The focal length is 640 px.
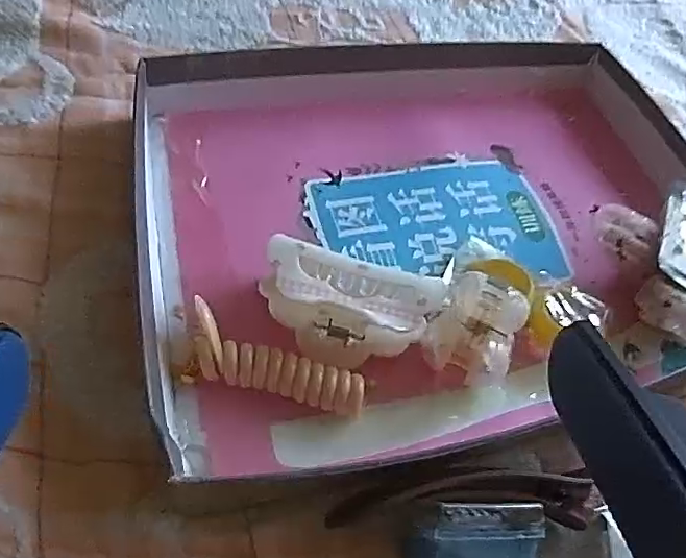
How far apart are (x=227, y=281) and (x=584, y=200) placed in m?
0.201

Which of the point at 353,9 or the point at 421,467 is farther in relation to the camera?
the point at 353,9

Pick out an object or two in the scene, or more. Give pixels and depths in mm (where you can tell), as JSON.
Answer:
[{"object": "shallow box", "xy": [370, 55], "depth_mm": 351}, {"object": "orange spiral hair tie", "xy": [287, 373]}, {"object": "dark brown clip", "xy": [454, 493], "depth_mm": 215}]

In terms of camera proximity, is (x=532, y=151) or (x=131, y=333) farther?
(x=532, y=151)

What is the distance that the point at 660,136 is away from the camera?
356 millimetres

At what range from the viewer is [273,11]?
16.44 inches

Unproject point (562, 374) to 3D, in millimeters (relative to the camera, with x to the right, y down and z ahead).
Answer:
(39, 18, 111)

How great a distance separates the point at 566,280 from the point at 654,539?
244 mm

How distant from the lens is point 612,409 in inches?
3.69

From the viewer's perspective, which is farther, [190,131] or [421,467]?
[190,131]

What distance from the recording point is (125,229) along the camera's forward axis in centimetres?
28.8

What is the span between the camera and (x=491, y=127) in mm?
371

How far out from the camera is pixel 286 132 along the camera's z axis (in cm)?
34.3

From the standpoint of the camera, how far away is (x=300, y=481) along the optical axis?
0.205 meters

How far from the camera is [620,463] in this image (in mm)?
90

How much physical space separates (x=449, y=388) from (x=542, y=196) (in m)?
0.132

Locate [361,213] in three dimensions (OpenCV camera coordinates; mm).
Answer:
(9, -32, 315)

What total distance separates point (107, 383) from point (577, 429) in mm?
192
